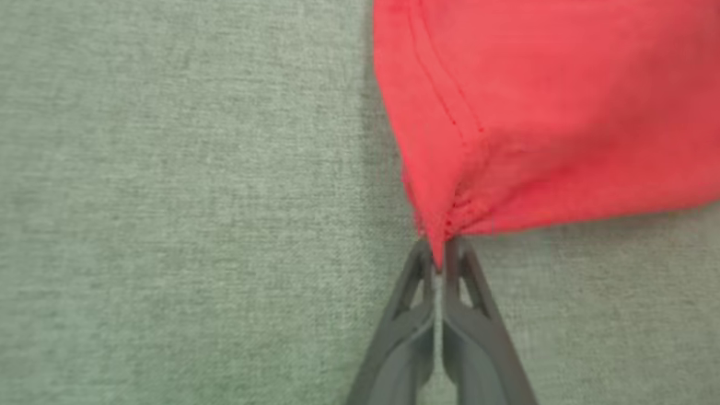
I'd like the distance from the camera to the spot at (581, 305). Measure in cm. Roughly 12.3 cm.
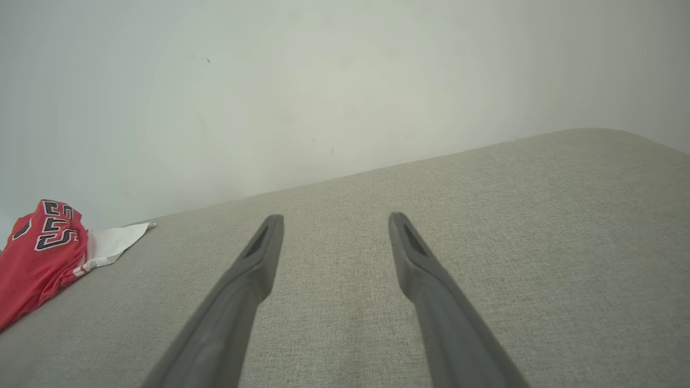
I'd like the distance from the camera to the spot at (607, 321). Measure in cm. Roughly 15.8 cm.
